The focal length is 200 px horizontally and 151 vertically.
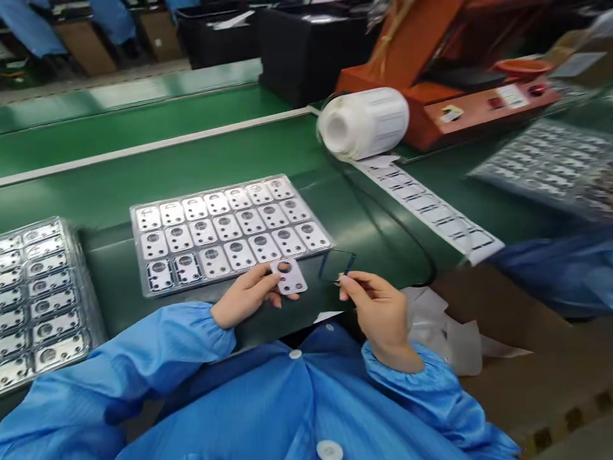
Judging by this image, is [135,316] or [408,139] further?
[408,139]

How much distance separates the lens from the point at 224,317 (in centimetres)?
23.1

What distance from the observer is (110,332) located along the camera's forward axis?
9.47 inches

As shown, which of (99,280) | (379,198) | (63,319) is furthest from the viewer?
(379,198)

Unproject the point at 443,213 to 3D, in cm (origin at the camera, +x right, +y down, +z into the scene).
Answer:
(25.8, -4.2, 48.3)

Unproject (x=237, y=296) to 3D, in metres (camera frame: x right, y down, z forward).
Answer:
(-0.087, 0.113, 0.245)

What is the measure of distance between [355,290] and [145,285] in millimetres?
303

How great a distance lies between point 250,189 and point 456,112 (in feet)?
1.465

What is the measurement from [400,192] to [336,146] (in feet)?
0.640

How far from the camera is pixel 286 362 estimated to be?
0.292 metres

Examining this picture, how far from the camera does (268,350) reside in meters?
0.319

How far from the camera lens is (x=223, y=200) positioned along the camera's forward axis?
37.4cm

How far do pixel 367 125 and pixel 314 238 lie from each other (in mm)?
300

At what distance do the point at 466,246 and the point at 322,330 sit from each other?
333mm

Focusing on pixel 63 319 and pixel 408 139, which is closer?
pixel 63 319

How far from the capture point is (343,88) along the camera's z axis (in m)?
0.577

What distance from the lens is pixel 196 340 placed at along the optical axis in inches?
8.05

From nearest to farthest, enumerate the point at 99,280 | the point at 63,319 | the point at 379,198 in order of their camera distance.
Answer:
the point at 63,319 → the point at 99,280 → the point at 379,198

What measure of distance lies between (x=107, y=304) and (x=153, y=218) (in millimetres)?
203

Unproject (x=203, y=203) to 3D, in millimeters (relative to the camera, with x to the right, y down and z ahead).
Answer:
(-200, -69, 363)

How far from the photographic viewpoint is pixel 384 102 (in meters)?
0.418

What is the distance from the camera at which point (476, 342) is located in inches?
31.12
